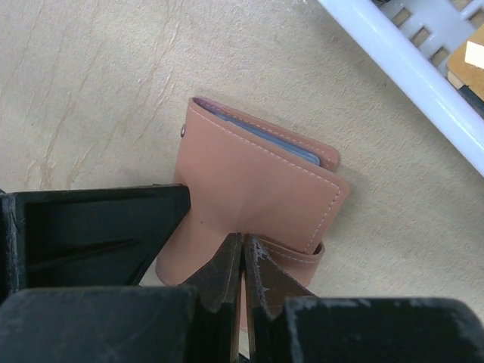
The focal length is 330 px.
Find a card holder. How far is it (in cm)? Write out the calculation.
Position in the image: (267, 190)
Edge pixels: (190, 192), (332, 220)
Span in pixels = √((332 − 190)² + (220 − 192)²) = 145 px
Actual span ≈ 6.9 cm
Distance = focal length × actual span ÷ span in pixels = 330 × 6.9 ÷ 145 = 15.7 cm
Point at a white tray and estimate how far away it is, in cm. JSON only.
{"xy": [363, 19], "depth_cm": 8.5}
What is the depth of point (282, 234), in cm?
14.6
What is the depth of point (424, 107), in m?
0.087
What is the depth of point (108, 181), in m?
0.202
